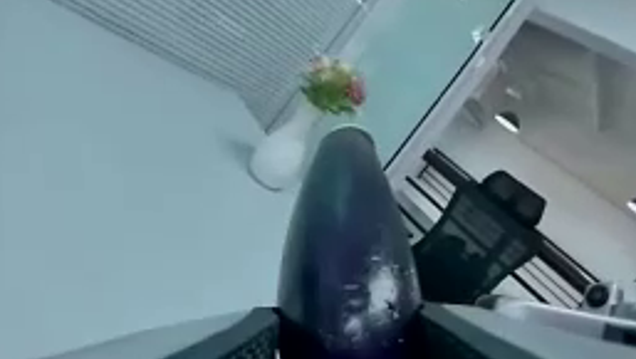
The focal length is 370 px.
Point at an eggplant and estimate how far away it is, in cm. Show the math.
Location: (350, 266)
Edges: (280, 277), (416, 277)
Span in pixels = 416 - 280 = 136 px
Real span: about 4.0 cm
Depth = focal length * real span / span in pixels = 370 * 4.0 / 136 = 10.9 cm
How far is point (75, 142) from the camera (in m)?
0.47
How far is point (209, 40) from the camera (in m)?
1.19
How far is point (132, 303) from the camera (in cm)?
32.4
